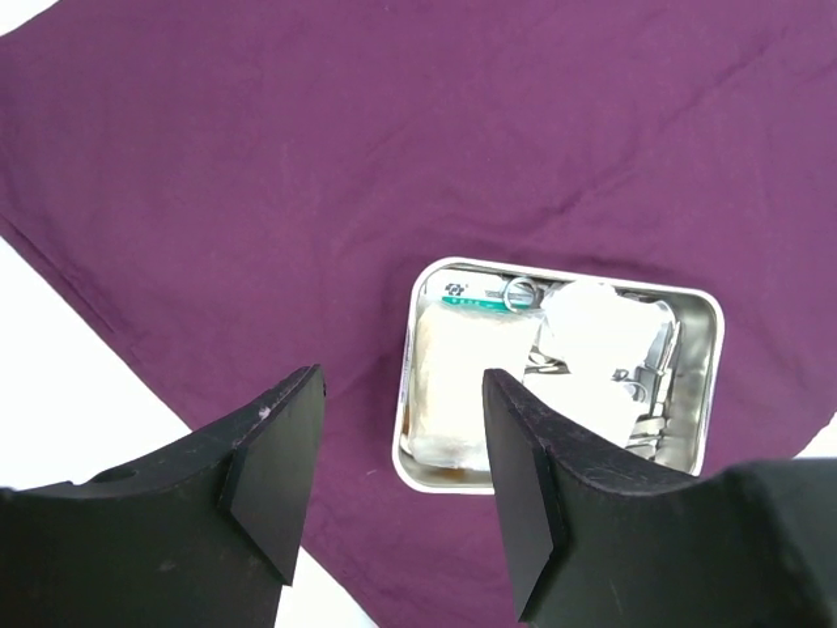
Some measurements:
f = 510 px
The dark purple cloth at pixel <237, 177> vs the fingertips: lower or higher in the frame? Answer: Higher
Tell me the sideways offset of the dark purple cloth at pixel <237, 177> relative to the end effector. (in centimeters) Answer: 11.8 centimeters left
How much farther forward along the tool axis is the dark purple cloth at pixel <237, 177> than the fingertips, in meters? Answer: About 0.209 meters
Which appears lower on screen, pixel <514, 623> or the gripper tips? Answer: Pixel <514, 623>
